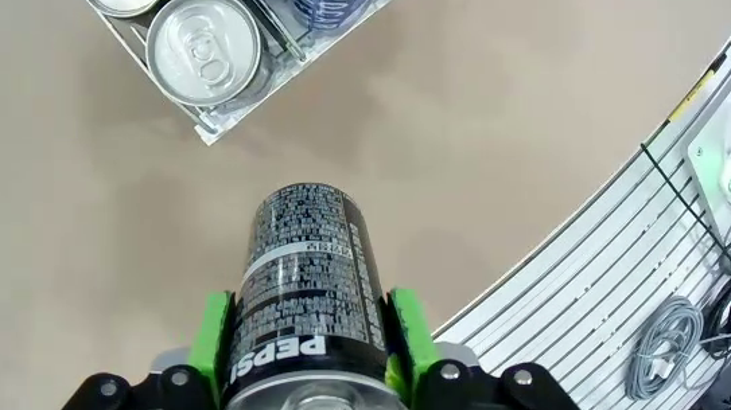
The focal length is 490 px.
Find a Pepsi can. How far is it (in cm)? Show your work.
Position in the image: (310, 301)
Edge pixels: (232, 331), (384, 331)
Size in the image = 384 - 232 = 152 px
Actual size ~ 4.1 cm
Distance = focal length * actual size / size in the image = 490 * 4.1 / 152 = 13.2 cm
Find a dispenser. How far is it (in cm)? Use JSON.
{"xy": [207, 125], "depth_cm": 32.6}
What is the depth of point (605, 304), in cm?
50.8
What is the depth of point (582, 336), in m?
0.51
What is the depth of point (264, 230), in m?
0.17
